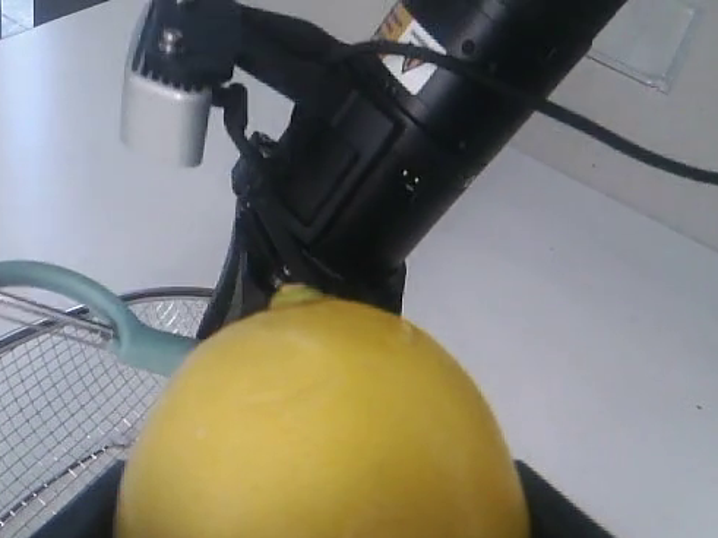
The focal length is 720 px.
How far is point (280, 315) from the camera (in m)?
0.10
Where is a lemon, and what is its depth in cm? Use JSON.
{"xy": [322, 519], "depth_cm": 7.9}
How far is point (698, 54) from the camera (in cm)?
101.2
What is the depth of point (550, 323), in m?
0.53
